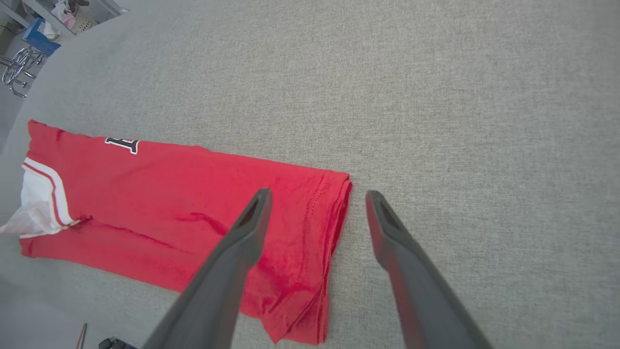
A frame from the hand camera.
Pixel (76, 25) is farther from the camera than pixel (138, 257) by 980 mm.
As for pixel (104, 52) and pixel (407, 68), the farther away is pixel (104, 52).
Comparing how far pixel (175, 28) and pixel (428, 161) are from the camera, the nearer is pixel (428, 161).
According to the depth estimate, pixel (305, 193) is 173 mm from the camera.
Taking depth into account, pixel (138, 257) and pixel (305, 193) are 189 mm apart.
